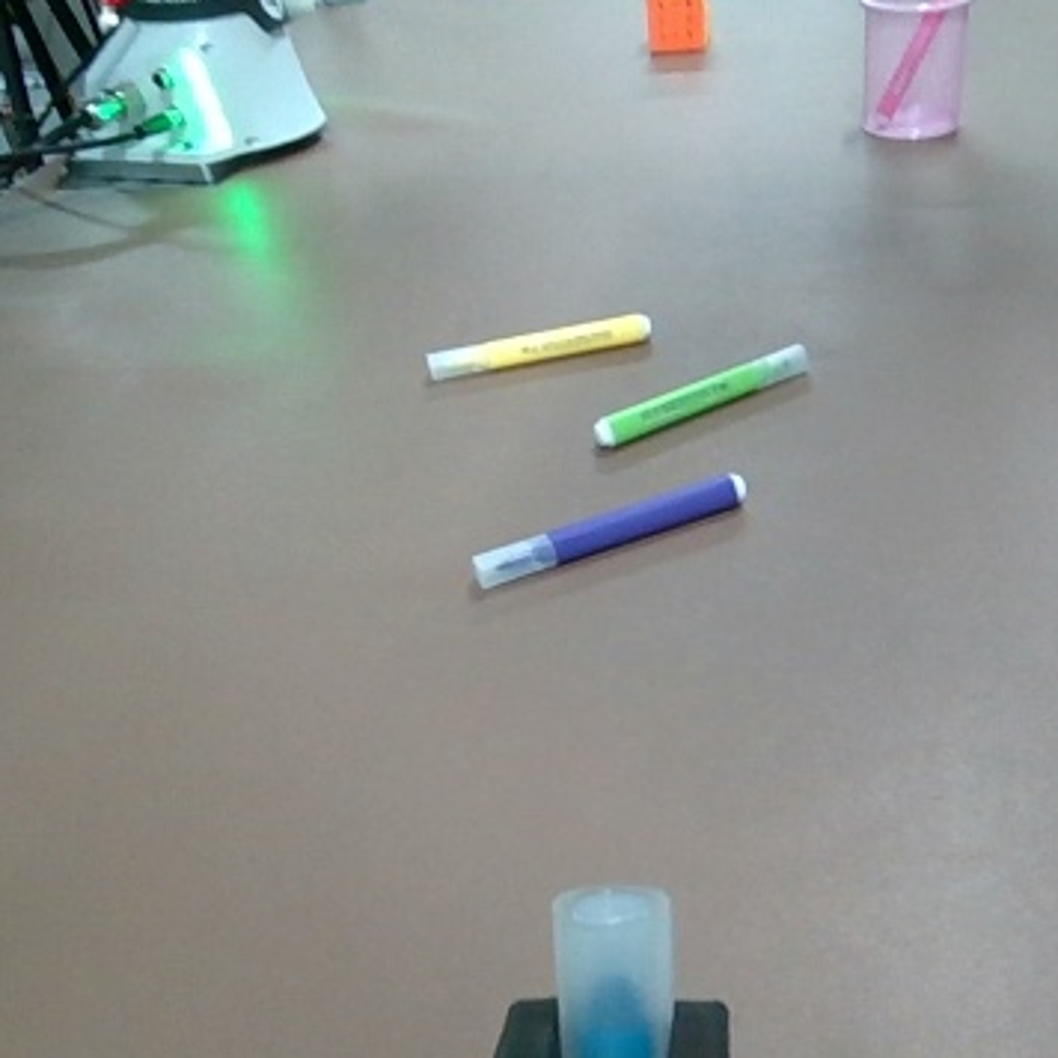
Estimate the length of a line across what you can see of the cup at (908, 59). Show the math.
True size ≈ 7.5 cm
Edge pixels: (866, 59), (964, 59)
Size in pixels = 964 - 866 = 98 px
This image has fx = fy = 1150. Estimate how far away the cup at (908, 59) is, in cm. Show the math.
Distance from the camera = focal length × true size / size in pixels = 1150 × 7.5 / 98 = 88.0 cm
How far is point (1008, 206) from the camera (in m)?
0.811
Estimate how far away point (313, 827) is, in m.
0.410
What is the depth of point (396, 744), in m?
0.439
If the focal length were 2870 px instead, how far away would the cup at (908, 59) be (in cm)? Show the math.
Distance from the camera = focal length × true size / size in pixels = 2870 × 7.5 / 98 = 219.6 cm
